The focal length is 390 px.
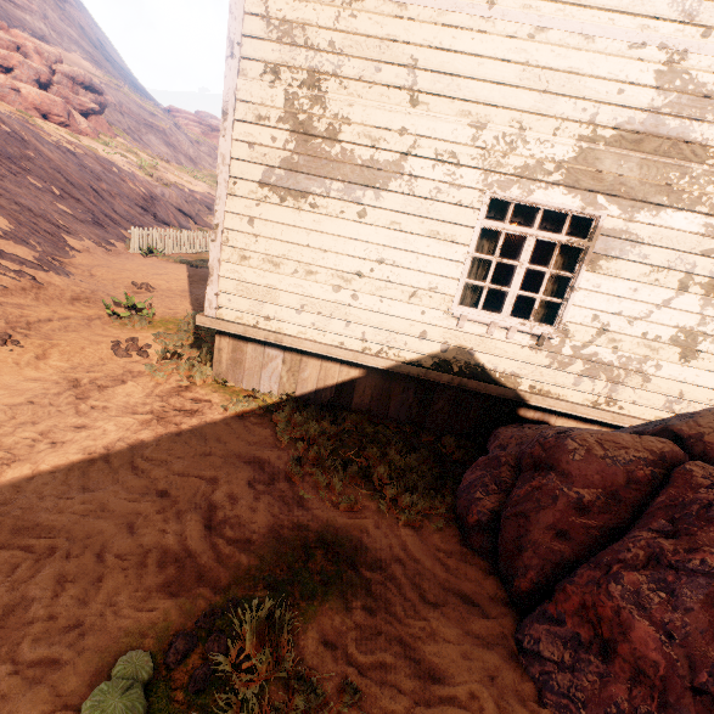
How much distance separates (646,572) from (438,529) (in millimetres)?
1762

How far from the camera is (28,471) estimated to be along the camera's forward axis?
345 cm

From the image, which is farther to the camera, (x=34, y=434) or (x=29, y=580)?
(x=34, y=434)

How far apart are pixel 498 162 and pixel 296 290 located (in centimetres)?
291

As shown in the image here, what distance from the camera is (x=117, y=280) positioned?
10.7 meters

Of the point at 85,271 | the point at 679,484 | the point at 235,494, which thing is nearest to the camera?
the point at 679,484

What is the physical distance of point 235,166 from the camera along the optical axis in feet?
16.3

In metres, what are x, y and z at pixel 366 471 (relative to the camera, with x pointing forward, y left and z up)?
(4.49, -0.11, -1.33)

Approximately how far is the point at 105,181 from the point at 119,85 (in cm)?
4183

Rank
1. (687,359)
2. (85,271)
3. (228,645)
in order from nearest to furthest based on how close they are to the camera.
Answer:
(228,645) < (687,359) < (85,271)

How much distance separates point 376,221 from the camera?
4952 millimetres

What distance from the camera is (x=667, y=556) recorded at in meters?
2.51

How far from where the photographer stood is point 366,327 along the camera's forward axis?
5.38 m

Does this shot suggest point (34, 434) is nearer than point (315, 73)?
Yes

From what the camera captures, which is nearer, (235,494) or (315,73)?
(235,494)

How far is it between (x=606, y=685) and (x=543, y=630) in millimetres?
442

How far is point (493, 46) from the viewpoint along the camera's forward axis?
4.31 m

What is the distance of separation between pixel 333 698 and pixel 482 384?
12.8 feet

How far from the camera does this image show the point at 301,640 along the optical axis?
2591 millimetres

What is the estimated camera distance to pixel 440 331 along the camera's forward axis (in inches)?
208

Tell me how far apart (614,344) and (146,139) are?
4833 cm

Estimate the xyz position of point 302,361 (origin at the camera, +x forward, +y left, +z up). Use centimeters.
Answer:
(574, 82, -7)

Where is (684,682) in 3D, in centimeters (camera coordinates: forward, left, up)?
(225, -187, -187)
